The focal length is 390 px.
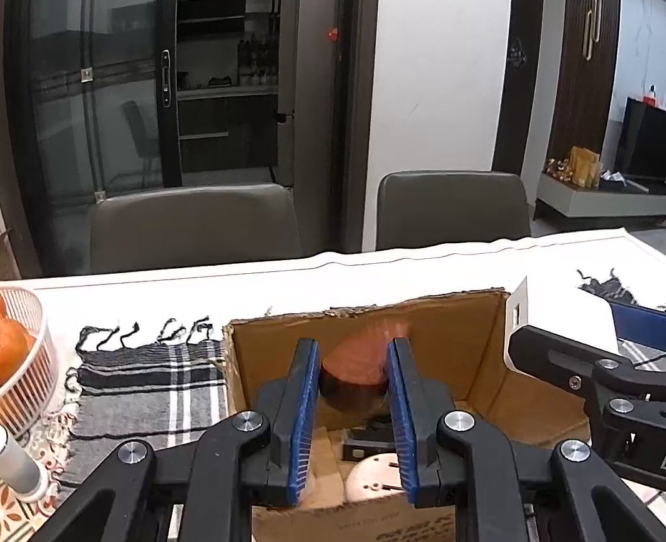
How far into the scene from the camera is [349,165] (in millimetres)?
1441

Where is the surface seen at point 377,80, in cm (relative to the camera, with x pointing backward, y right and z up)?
(-127.9, 15.7, 69.6)

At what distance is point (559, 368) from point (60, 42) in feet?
5.542

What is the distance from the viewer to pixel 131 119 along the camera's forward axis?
1.242 metres

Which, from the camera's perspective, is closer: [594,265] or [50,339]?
[50,339]

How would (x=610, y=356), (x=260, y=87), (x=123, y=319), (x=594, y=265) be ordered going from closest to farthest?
(x=610, y=356) < (x=123, y=319) < (x=594, y=265) < (x=260, y=87)

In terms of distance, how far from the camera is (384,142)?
1414 millimetres

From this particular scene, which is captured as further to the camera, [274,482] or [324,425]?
[324,425]

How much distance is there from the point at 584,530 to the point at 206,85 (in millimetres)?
3642

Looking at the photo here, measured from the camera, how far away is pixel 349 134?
1.396 m

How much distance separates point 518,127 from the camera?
9.085 feet

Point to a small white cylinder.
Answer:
(14, 462)

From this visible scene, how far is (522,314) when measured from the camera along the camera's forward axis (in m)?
0.148

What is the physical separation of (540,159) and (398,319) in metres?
2.883

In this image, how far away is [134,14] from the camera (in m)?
1.030

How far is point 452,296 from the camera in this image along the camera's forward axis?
0.296 meters

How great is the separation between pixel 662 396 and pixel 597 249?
31.71 inches

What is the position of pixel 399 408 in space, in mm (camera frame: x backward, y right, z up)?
(-85, 15, -32)
